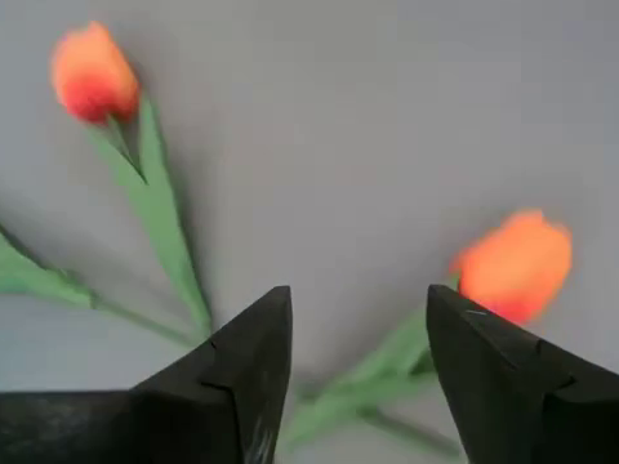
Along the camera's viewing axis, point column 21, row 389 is 23.8 centimeters out.
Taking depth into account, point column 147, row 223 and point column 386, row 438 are 15.5 centimeters apart.
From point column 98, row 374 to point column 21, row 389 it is 5.3 centimeters.
